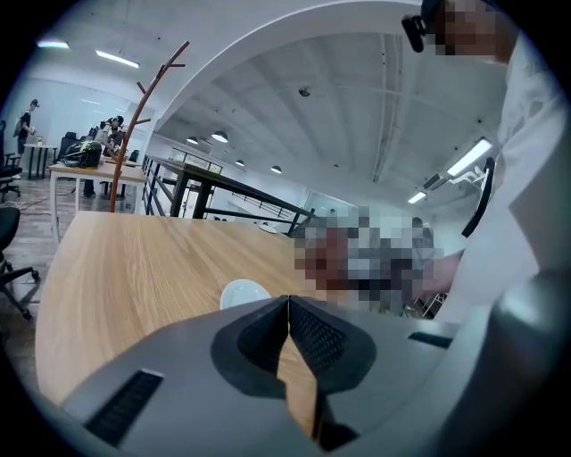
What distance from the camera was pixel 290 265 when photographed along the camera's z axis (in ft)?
1.961

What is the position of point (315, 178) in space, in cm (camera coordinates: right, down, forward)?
(129.5, -221.9, 561.8)

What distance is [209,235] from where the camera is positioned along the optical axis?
1.780ft

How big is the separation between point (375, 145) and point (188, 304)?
183.89 inches

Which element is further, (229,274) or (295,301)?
(229,274)

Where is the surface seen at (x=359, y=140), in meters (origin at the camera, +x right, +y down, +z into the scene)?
(2.133, -2.568, 3.229)

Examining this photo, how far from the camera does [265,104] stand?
9.886 feet

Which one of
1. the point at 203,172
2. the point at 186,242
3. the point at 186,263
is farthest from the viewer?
the point at 203,172

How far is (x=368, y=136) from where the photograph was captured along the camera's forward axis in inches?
113.16

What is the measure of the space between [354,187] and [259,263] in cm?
578.3

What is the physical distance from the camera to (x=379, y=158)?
3.235 metres

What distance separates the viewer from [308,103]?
104.14 inches

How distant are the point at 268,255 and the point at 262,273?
16.4 cm

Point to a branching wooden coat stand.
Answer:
(135, 119)

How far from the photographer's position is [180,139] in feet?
14.670

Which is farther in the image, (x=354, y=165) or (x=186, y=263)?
(x=354, y=165)

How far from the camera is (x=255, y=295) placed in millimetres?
315

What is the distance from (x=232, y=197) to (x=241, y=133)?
3079 mm
